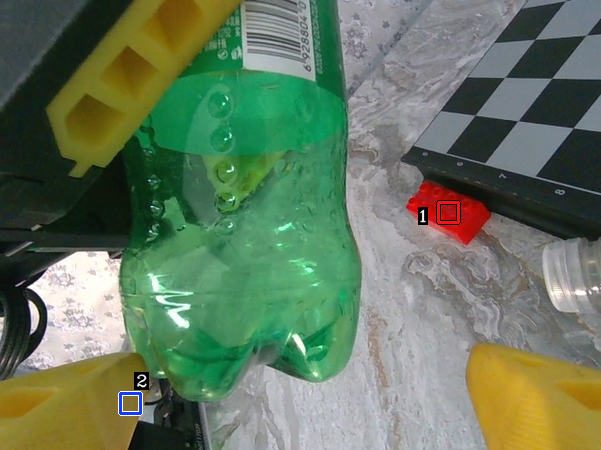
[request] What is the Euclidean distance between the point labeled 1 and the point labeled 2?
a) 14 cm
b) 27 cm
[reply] b
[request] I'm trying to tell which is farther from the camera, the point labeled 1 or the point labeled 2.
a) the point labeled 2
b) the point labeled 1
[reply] b
